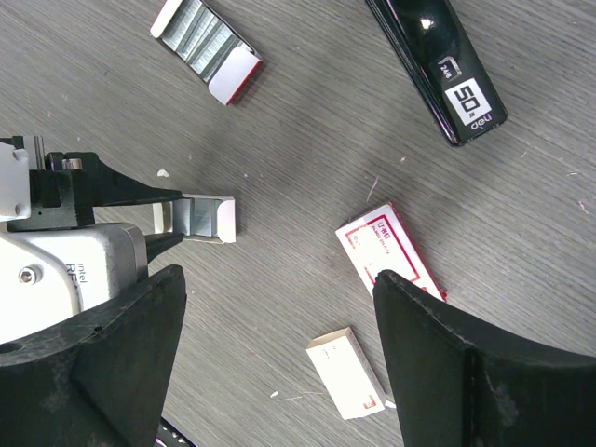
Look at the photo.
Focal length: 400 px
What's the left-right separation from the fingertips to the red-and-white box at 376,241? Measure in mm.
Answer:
56 millimeters to the right
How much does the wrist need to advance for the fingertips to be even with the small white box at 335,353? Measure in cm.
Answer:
2.2 centimeters
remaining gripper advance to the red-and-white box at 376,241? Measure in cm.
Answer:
6.2 centimeters
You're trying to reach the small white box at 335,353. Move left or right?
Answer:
right
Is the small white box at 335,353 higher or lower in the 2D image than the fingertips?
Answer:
lower
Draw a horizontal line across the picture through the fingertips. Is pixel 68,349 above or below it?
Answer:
below
